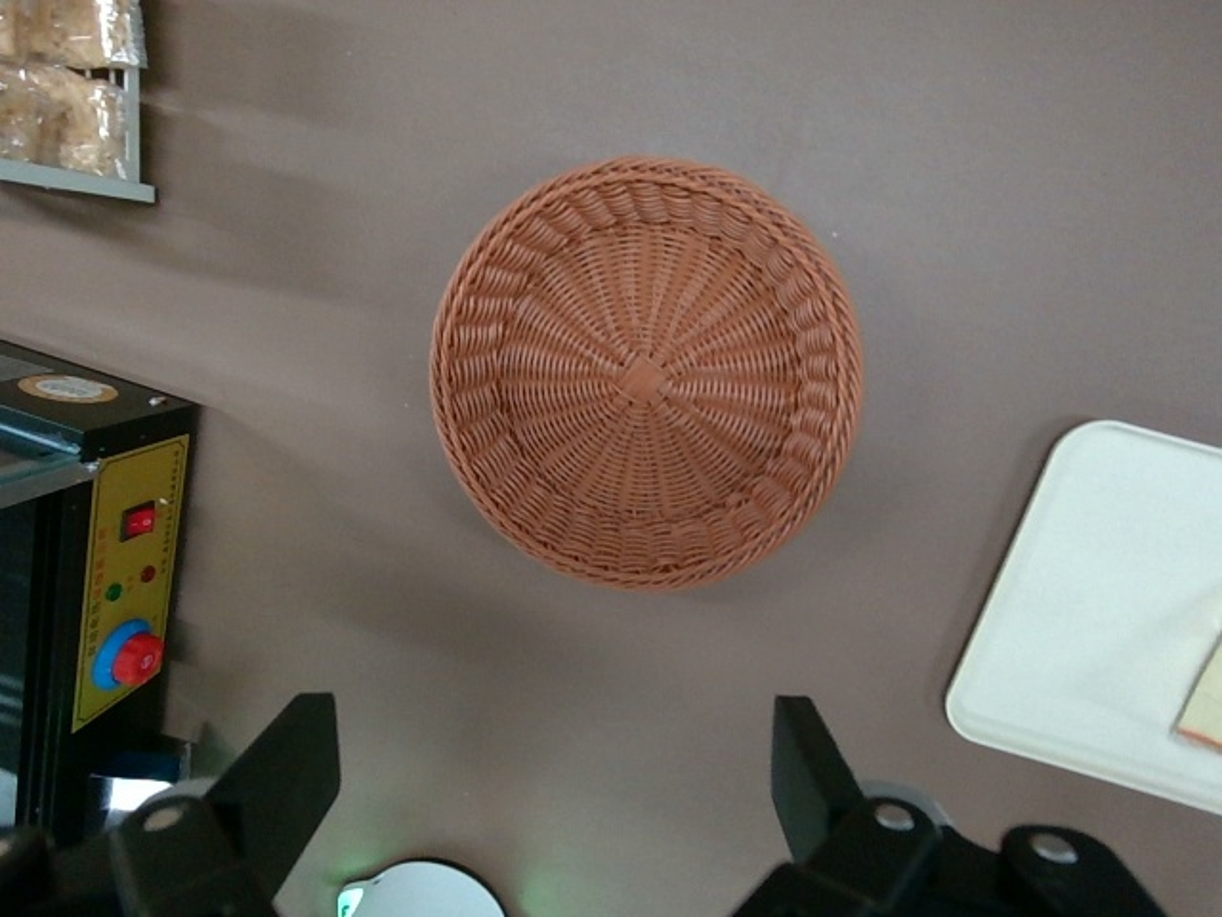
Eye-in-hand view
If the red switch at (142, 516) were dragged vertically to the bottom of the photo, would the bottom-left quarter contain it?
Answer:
yes
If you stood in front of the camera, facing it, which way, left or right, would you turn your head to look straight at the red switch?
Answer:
right
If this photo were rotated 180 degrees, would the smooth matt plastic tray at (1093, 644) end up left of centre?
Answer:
yes
